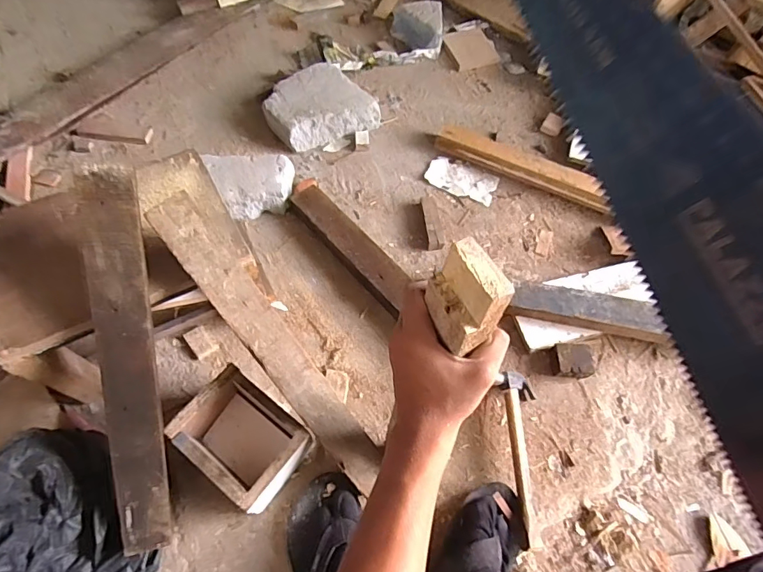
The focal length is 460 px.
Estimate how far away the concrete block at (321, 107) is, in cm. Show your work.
Opposite edges: (268, 126), (366, 91)
True size ~ 23.2 cm
Size in the image = sqrt((366 - 268)**2 + (126 - 91)**2) = 104 px
Depth = focal length * true size / size in the image = 460 * 23.2 / 104 = 102.6 cm
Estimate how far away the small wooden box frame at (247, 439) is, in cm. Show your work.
Opposite edges: (192, 398), (287, 481)
True size ~ 18.6 cm
Size in the image = sqrt((287 - 192)**2 + (481 - 398)**2) = 126 px
Depth = focal length * true size / size in the image = 460 * 18.6 / 126 = 67.9 cm
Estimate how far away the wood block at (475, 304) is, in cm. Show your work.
Opposite edges: (434, 273), (490, 338)
True size ~ 6.2 cm
Size in the image = sqrt((490 - 434)**2 + (338 - 273)**2) = 86 px
Depth = focal length * true size / size in the image = 460 * 6.2 / 86 = 33.2 cm
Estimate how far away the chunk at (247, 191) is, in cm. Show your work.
Opposite edges: (206, 168), (294, 168)
True size ~ 17.6 cm
Size in the image = 294 - 206 = 88 px
Depth = focal length * true size / size in the image = 460 * 17.6 / 88 = 92.0 cm
